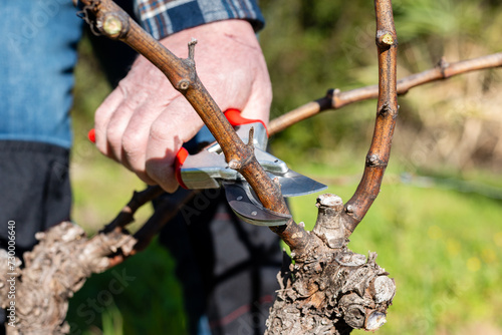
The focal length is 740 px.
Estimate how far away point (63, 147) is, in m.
0.810
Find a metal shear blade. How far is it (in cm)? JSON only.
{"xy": [251, 206], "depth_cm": 54.5}
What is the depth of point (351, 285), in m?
0.540
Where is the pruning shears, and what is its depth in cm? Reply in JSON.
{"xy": [233, 182], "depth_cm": 59.2}
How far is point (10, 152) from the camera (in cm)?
75.6
